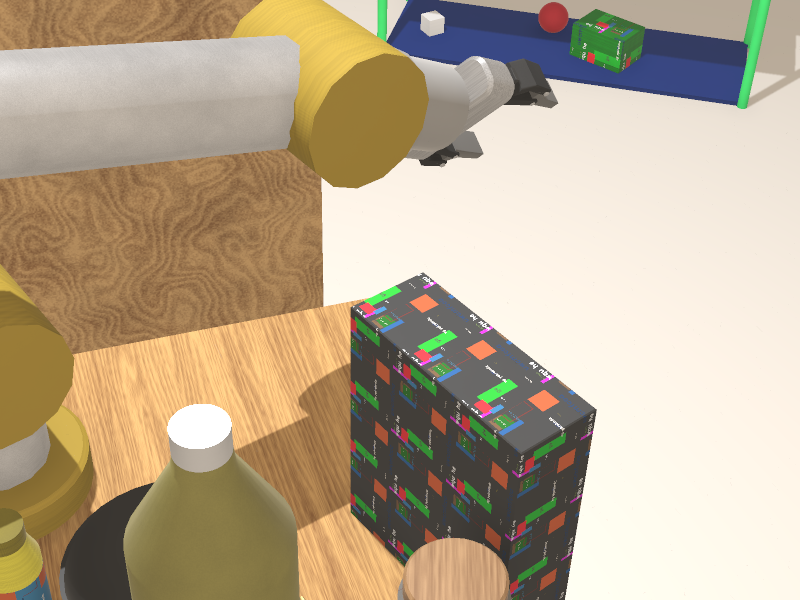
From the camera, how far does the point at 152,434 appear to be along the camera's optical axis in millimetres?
1047

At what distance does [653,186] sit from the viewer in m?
2.492

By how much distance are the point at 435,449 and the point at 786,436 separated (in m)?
1.282

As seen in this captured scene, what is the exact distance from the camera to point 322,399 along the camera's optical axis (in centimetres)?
108.2

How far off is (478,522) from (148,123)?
32.8cm

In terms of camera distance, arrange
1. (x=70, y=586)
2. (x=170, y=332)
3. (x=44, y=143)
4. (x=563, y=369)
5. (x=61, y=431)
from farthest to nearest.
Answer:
(x=563, y=369)
(x=170, y=332)
(x=61, y=431)
(x=70, y=586)
(x=44, y=143)

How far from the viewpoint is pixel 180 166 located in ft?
4.560

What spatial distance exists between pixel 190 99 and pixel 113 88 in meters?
0.051

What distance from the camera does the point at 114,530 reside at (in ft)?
3.027

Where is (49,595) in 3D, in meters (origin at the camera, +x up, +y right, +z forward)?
(-0.199, -0.237, 0.887)

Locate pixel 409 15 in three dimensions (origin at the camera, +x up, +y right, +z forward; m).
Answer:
(0.644, 0.022, 2.975)

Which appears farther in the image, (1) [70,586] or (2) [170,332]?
(2) [170,332]

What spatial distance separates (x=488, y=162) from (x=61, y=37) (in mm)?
1376

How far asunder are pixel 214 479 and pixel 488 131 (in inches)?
81.23

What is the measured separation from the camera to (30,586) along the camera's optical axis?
33.76 inches

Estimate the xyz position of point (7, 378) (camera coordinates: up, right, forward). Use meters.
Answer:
(-0.052, -0.261, 0.874)

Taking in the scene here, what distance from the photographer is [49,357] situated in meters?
0.887

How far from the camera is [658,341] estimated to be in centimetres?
215.0

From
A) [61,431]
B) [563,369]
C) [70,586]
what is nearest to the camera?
[70,586]

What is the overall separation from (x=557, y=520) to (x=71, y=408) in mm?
436

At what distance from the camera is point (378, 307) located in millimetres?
859

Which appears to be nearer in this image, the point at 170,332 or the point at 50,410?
the point at 50,410

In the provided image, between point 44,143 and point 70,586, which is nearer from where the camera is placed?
point 44,143
